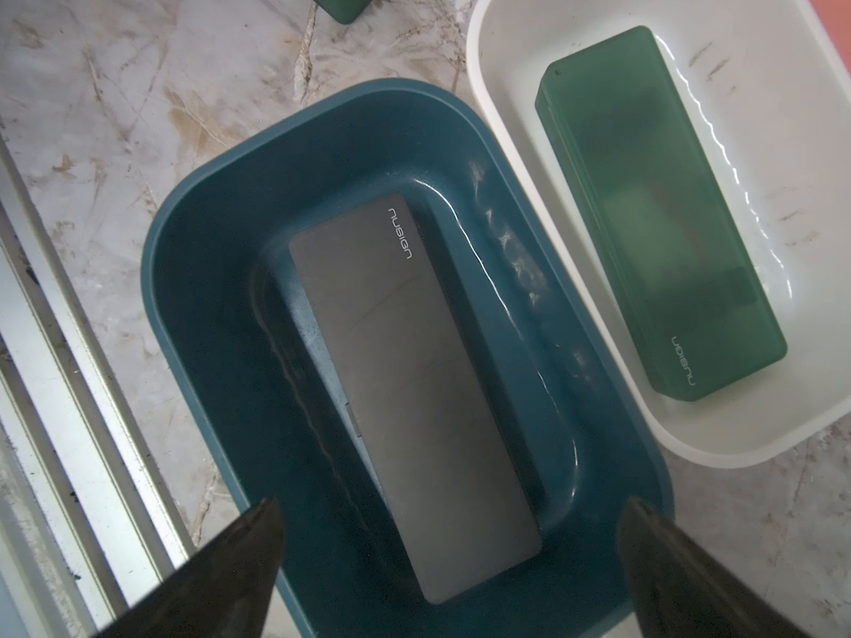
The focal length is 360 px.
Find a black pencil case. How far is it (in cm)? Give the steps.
Position in the image: (419, 397)
Opposite edges: (340, 215), (488, 578)
Size in the image = √((488 − 340)² + (578 − 215)²) = 392 px
Physical size ≈ 19.6 cm
Distance from the camera = focal length × physical size ÷ size in the image = 360 × 19.6 ÷ 392 = 18.0 cm
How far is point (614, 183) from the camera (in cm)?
20.9
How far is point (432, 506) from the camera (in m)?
0.189
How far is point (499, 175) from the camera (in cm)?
16.1
